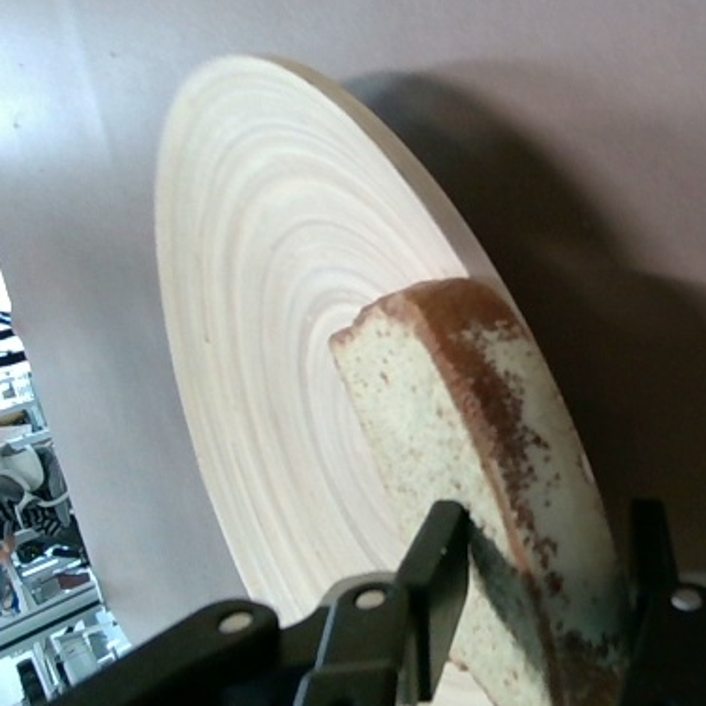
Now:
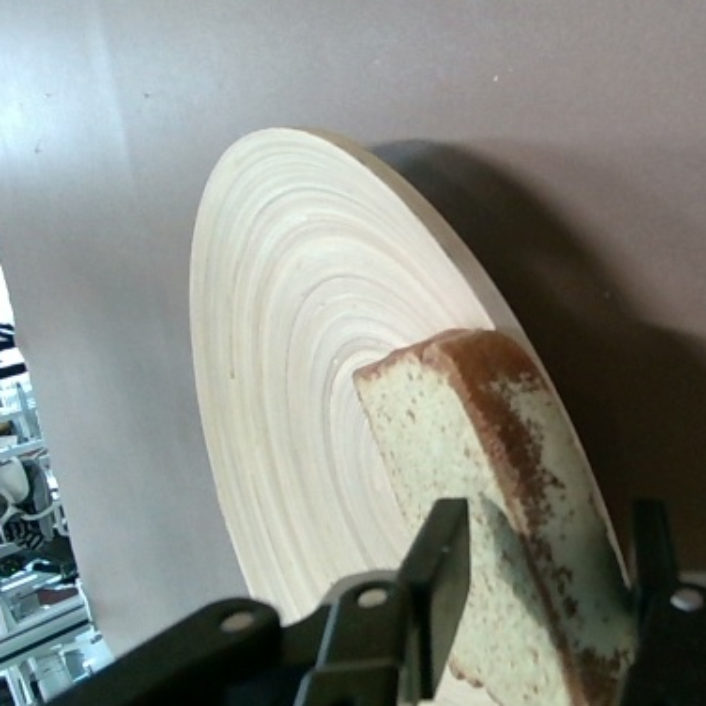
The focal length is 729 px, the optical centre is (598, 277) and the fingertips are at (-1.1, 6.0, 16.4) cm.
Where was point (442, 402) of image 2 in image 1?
[410, 359]
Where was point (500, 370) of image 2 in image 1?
[473, 318]
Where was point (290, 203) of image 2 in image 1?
[250, 144]
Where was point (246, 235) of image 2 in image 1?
[209, 185]
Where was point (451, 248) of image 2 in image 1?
[419, 184]
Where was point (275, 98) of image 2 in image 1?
[236, 40]
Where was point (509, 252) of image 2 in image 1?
[483, 190]
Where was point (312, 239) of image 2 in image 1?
[276, 184]
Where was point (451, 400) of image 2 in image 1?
[419, 355]
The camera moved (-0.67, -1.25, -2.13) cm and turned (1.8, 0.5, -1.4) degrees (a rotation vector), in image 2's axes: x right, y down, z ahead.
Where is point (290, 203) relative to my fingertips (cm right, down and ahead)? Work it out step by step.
Match in image 1: (250, 144)
Lens distortion: small
Without the rotation = (250, 144) rotated by (-1.8, -0.5, 1.4) degrees = (247, 159)
Parallax in y = 159 - 203 = -44 px
Pixels from centre = 159 - 277 = -118 px
Depth = (focal length * move down - pixels from centre * move ahead) / parallax = (729 * (-1.25) - (-118) * (-2.13)) / (-44) = (-911.25 - 251.34) / (-44) = -1162.59 / (-44) = 26.4 cm
Right of the camera = (x - centre x) * depth / focal length = (290 - 598) * 26.4 / 729 = -11.2 cm
Down from the camera = (y - centre y) * depth / focal length = (203 - 277) * 26.4 / 729 = -2.7 cm
From the fingertips = (right, down, depth) - fingertips = (-11.2, -2.7, 26.4) - (-1.1, 6.0, 16.4) = (-10.1, -8.7, 10.0) cm
Is that point where the fingertips would close? no
